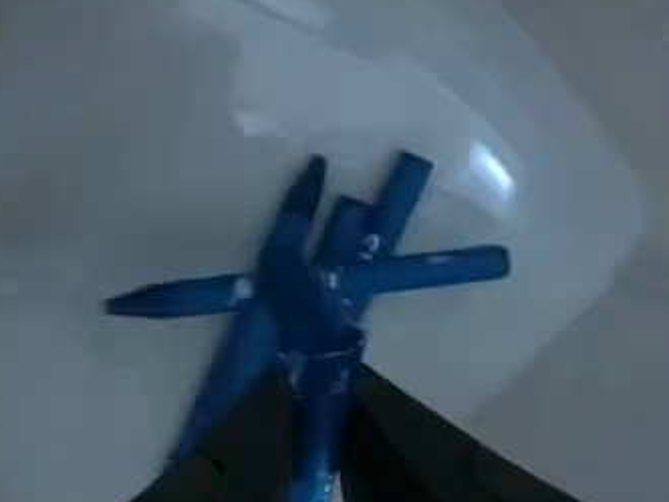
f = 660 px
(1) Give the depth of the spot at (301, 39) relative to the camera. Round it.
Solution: About 14 centimeters from the camera.
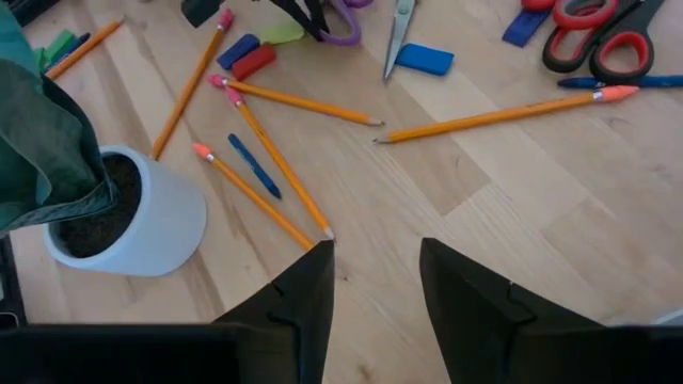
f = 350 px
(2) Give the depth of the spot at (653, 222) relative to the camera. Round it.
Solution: About 23 centimeters from the camera.
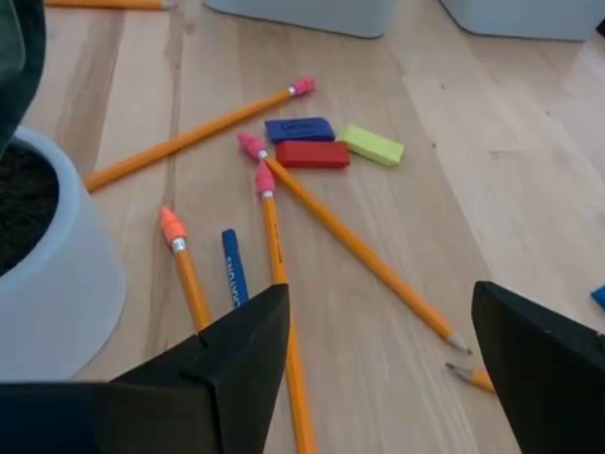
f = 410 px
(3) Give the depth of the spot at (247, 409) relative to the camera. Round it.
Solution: About 7 centimeters from the camera.
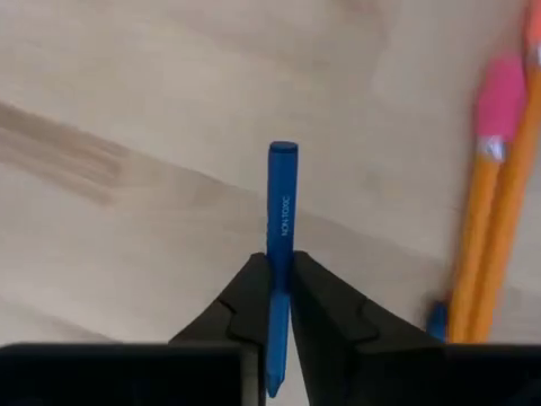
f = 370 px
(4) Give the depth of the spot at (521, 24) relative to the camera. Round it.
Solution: About 12 centimeters from the camera.
